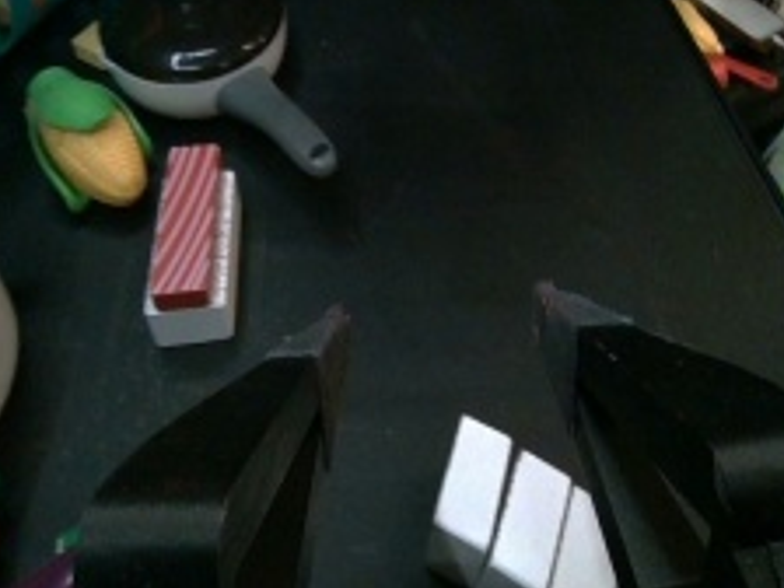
Question: Relative to the pan at (222, 61), is the camera's pointing error a rightward one?
Answer: yes

Question: In a right-to-left scan of the image, is the pan at (222, 61) met before or after the midpoint?
Answer: after

